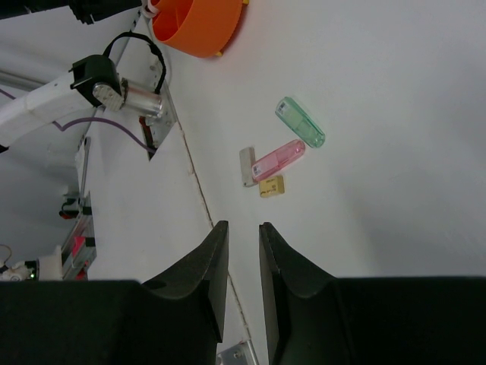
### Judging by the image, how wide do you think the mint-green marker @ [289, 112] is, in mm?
~24 mm

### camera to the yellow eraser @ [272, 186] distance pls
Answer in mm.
~386 mm

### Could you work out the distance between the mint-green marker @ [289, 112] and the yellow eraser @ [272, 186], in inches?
~3.8 in

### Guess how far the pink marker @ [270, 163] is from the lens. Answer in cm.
~38.9 cm

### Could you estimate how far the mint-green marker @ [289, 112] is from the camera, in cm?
~37.4 cm

